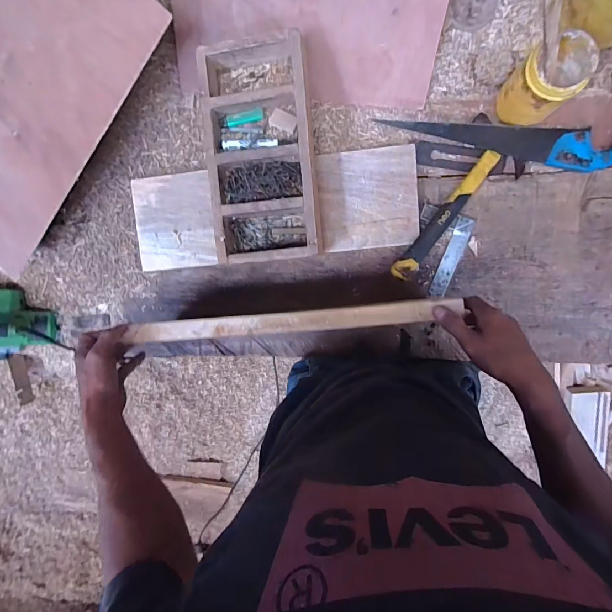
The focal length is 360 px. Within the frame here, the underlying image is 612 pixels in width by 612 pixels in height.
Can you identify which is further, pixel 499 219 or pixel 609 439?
pixel 609 439

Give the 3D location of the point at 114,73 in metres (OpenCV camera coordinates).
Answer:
(-0.302, -0.367, 0.574)

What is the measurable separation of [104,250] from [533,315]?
34.43 inches

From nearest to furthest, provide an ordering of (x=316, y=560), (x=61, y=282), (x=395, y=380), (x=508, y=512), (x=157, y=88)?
(x=316, y=560) < (x=508, y=512) < (x=395, y=380) < (x=157, y=88) < (x=61, y=282)

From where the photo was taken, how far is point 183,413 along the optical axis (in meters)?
1.37

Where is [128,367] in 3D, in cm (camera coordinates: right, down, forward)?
(-30.9, 10.7, 63.5)

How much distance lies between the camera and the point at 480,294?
71.0cm

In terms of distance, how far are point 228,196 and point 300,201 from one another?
0.453 ft

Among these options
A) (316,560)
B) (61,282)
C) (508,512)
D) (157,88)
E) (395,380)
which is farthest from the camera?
(61,282)

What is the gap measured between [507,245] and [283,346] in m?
0.48

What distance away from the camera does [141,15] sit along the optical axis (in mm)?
550

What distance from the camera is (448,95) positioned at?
2.245ft

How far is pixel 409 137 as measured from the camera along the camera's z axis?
27.60 inches

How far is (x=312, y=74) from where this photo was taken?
2.253 ft

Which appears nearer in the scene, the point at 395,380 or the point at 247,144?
the point at 395,380

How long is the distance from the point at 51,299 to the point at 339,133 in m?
0.73

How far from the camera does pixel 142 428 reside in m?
1.26

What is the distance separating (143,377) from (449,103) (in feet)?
3.74

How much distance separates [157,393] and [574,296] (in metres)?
1.22

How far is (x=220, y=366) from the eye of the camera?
4.640 ft

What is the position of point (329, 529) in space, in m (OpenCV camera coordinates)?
(0.016, 0.148, 0.241)

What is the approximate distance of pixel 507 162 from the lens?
685 mm

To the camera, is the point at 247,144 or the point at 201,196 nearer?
the point at 247,144
